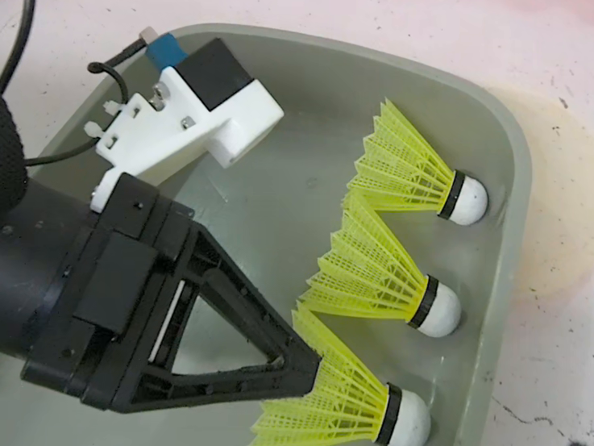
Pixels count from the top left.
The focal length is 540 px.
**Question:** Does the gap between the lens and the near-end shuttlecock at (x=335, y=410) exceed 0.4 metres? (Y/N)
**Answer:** N.

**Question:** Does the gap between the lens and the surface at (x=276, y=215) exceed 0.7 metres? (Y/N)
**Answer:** N.

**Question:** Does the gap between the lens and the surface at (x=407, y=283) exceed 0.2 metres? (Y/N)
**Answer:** Y.

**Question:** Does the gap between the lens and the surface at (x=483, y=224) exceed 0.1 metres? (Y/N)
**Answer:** Y.

